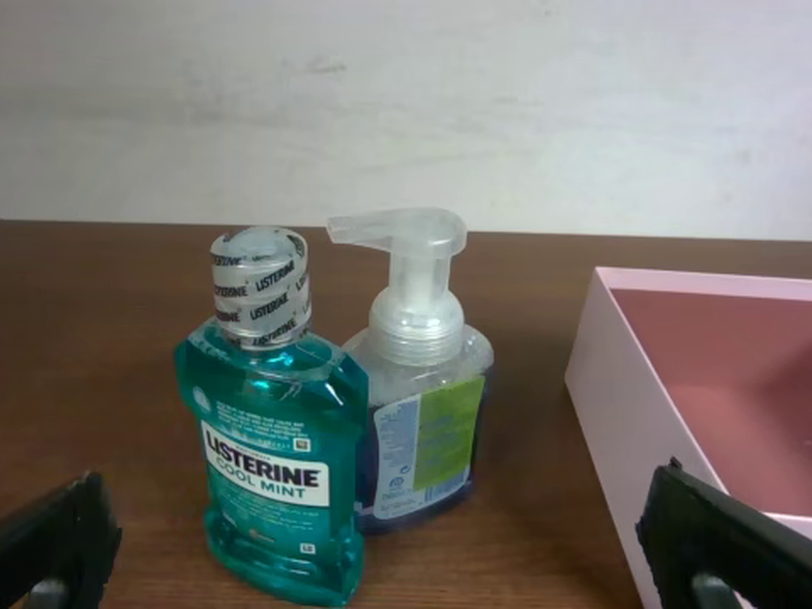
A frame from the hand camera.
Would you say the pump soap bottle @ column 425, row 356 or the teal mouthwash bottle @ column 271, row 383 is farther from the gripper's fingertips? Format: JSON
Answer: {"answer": "pump soap bottle"}
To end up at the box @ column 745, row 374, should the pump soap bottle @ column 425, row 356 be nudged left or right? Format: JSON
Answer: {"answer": "right"}
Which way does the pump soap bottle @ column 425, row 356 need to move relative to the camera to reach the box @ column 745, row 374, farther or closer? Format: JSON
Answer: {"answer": "farther"}
